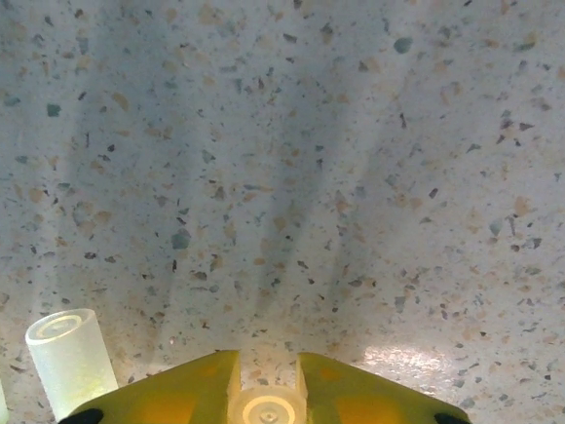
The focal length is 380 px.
In the gripper's frame, the small translucent yellowish pen cap at (267, 422) sits relative to its pointing line, up or down, at 0.6cm down.
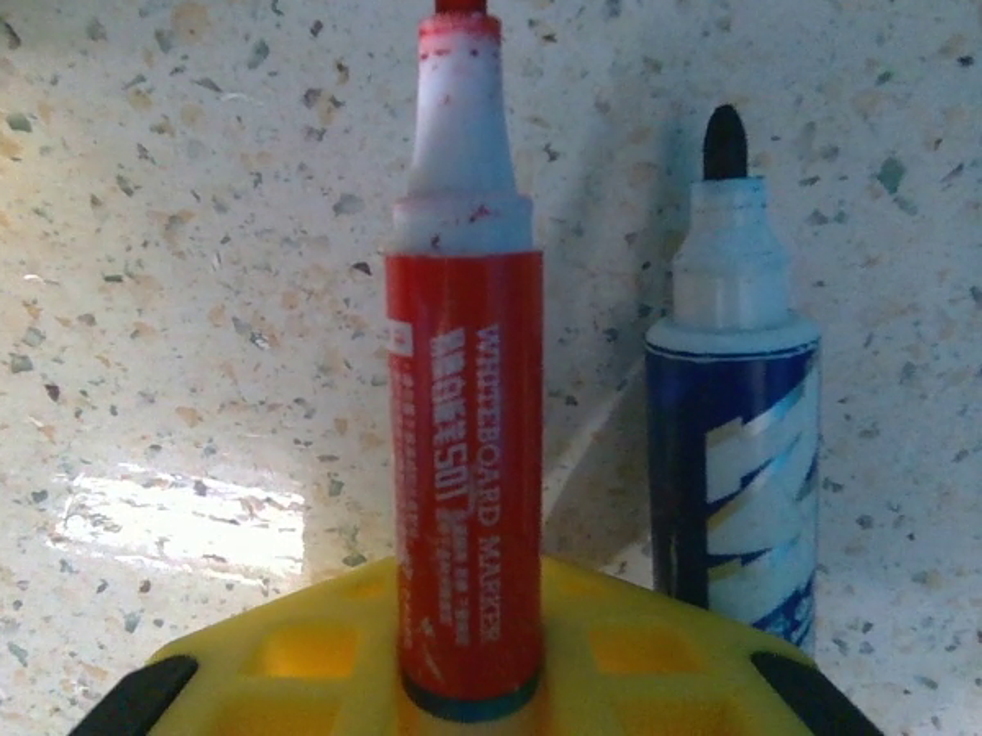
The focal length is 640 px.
In the gripper's frame, the uncapped blue pen at (734, 442) sits relative to its pointing line, up or down, at 3.3cm up.
